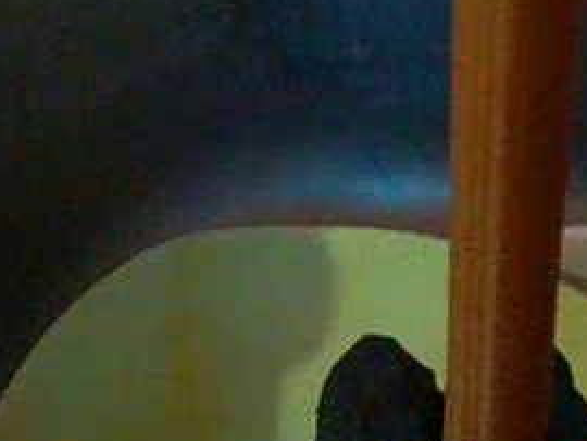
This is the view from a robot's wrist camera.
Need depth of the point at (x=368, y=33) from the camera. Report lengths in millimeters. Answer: 303 mm.
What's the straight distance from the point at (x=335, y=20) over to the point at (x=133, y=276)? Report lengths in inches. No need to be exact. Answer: Looks like 4 in.
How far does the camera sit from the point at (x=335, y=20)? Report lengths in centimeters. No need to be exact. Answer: 30 cm or so.
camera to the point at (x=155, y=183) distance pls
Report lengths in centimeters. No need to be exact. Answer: Close to 31 cm.
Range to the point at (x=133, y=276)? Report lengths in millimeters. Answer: 268 mm or so.
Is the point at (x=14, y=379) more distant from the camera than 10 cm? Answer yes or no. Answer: Yes
